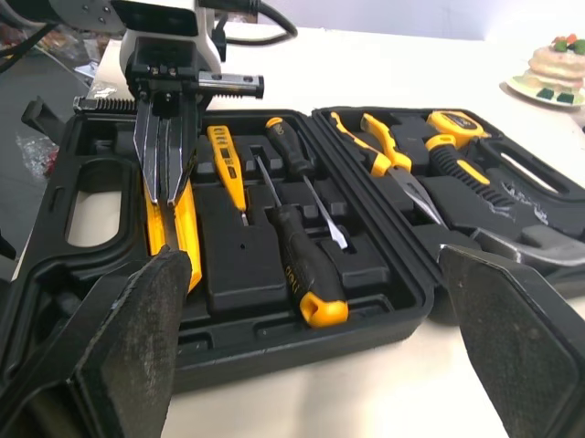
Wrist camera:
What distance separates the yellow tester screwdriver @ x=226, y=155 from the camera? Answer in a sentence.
The distance between the lens and the yellow tester screwdriver @ x=226, y=155 is 10.8 inches.

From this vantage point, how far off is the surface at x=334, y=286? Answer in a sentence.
The surface at x=334, y=286 is at a depth of 7.2 inches.

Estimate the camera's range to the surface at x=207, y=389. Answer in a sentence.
The camera is separated from the surface at x=207, y=389 by 6.1 inches.

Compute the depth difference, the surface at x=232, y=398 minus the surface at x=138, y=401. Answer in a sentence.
The additional distance from the camera to the surface at x=232, y=398, beyond the surface at x=138, y=401, is 3.5 inches.

